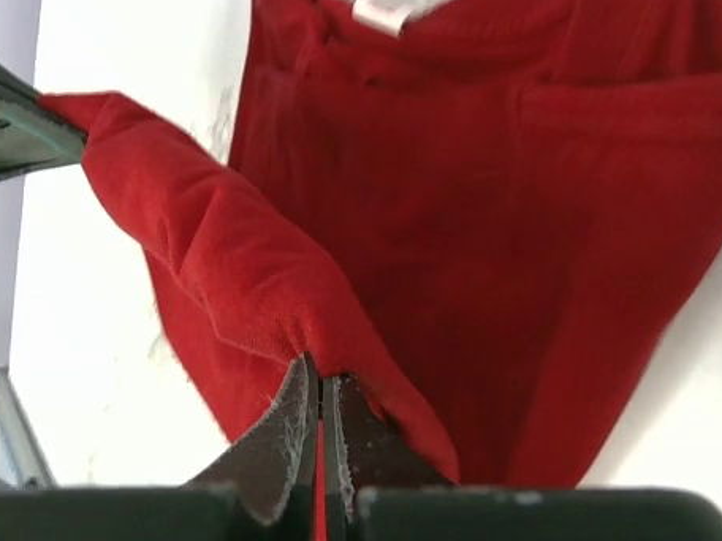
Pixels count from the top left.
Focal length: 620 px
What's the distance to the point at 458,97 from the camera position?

23.8 cm.

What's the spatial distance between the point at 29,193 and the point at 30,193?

0.8 cm.

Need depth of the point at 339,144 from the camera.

27.9 cm.

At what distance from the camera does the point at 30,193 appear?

69.9 cm.

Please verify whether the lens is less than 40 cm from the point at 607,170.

Yes.

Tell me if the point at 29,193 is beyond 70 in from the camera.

No.

